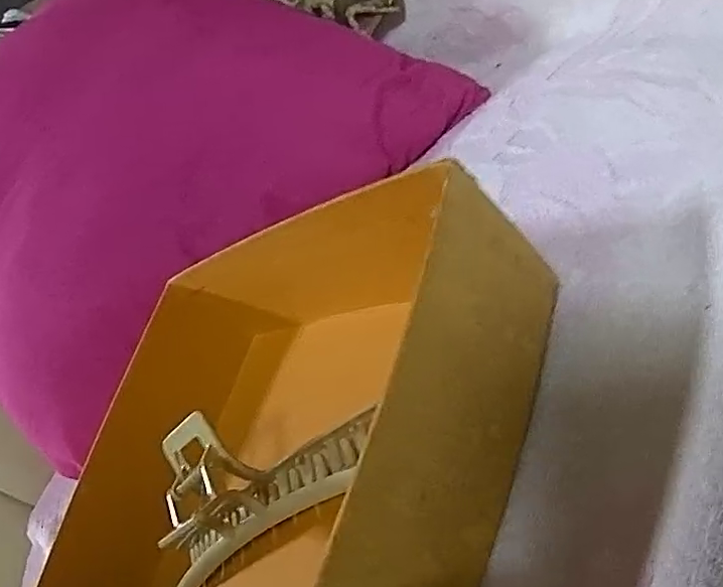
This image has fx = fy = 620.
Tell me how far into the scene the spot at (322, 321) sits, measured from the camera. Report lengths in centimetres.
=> 30.2
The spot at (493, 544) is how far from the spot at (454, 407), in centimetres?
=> 4.4
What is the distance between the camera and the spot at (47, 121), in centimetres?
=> 36.0
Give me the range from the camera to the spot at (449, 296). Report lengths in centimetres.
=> 16.6
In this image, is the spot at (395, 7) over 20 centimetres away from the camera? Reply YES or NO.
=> YES
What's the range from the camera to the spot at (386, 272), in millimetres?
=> 249
